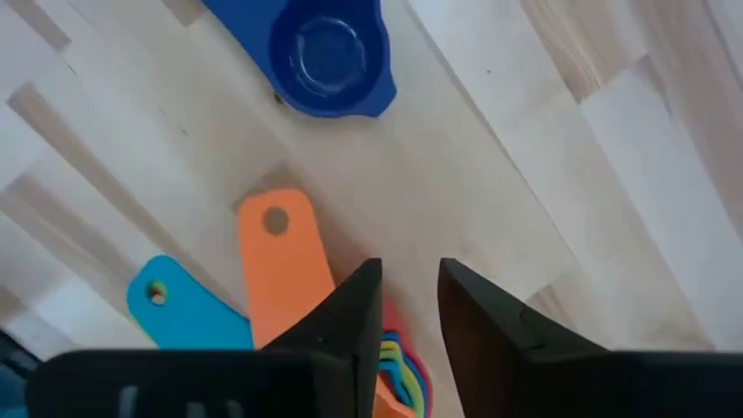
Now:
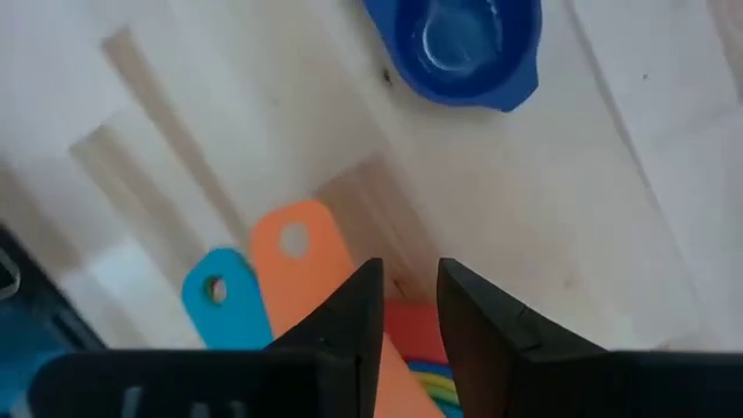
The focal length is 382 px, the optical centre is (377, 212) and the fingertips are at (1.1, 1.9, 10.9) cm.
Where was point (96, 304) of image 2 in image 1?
[47, 340]
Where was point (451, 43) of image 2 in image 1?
[324, 66]
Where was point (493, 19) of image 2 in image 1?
[354, 42]
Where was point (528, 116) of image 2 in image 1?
[399, 117]
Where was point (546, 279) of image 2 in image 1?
[445, 249]
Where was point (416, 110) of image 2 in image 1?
[307, 124]
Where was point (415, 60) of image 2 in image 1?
[296, 85]
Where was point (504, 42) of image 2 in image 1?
[366, 60]
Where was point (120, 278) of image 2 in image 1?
[66, 312]
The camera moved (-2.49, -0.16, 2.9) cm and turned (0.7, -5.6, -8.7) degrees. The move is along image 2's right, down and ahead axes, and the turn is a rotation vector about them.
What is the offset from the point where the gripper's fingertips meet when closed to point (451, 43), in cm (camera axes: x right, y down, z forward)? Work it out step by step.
Same point in image 1: (324, 66)
Lens distortion: small
Corrected for the turn = (324, 66) rotated by (-0.7, 5.6, 8.7) degrees = (384, 69)
Parallax in x = 384 - 451 = -67 px
Pixels from centre = 384 - 377 = 7 px
Depth = (focal length * move right - pixels from centre * move ahead) / parallax = (382 * (-2.49) - 7 * 2.9) / (-67) = (-951.18 - 20.3) / (-67) = -971.48 / (-67) = 14.5 cm
Right of the camera = (x - centre x) * depth / focal length = (451 - 377) * 14.5 / 382 = 2.8 cm
Down from the camera = (y - centre y) * depth / focal length = (43 - 212) * 14.5 / 382 = -6.4 cm
From the fingertips = (right, down, depth) - fingertips = (2.8, -6.4, 14.5) - (1.1, 1.9, 10.9) = (1.7, -8.3, 3.6) cm
If I closed now, would that point be between the fingertips? no
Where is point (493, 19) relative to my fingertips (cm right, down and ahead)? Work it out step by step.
Same point in image 1: (354, 42)
Lens distortion: small
Corrected for the turn = (354, 42) rotated by (-0.7, 5.6, 8.7) degrees = (417, 48)
Parallax in x = 417 - 493 = -76 px
Pixels from centre = 417 - 377 = 40 px
Depth = (focal length * move right - pixels from centre * move ahead) / parallax = (382 * (-2.49) - 40 * 2.9) / (-76) = (-951.18 - 116) / (-76) = -1067.18 / (-76) = 14.0 cm
Right of the camera = (x - centre x) * depth / focal length = (493 - 377) * 14.0 / 382 = 4.3 cm
Down from the camera = (y - centre y) * depth / focal length = (19 - 212) * 14.0 / 382 = -7.1 cm
From the fingertips = (right, down, depth) - fingertips = (4.3, -7.1, 14.0) - (1.1, 1.9, 10.9) = (3.2, -9.0, 3.1) cm
If I closed now, would that point be between the fingertips? no
